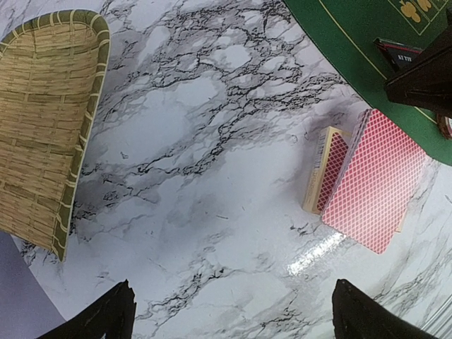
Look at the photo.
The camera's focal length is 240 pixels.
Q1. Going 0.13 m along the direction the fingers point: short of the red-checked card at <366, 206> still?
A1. no

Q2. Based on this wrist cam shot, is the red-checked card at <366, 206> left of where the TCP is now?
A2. no

